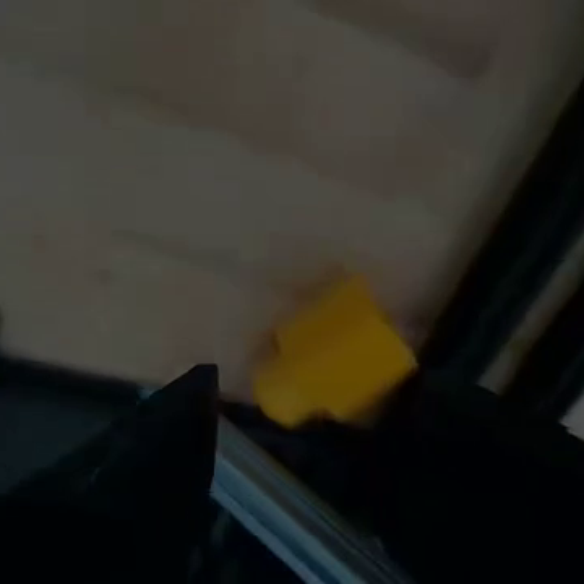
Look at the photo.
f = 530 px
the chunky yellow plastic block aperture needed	5.7 centimetres
